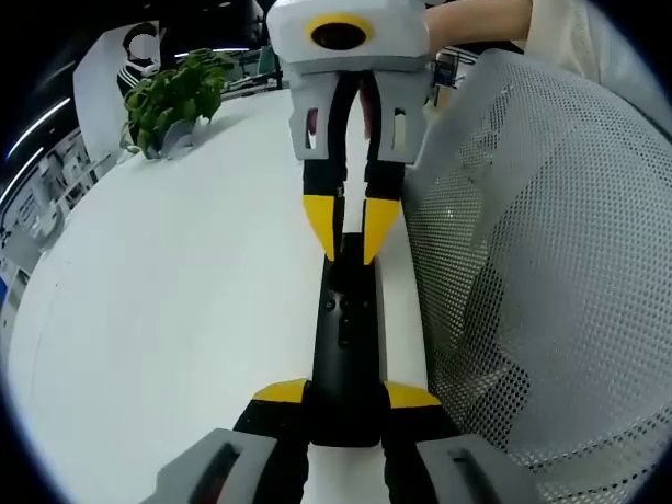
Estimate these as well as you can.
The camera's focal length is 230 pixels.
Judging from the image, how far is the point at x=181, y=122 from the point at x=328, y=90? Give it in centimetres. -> Roughly 50.2 cm in a straight line.
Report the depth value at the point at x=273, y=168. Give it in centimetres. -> Estimated at 31.3 cm.
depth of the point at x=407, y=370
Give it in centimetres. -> It's about 12.3 cm away.
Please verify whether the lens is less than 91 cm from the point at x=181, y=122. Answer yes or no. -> Yes.
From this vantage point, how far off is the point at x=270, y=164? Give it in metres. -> Roughly 0.323 m.
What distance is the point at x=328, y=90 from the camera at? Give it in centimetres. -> 11.6 cm from the camera.
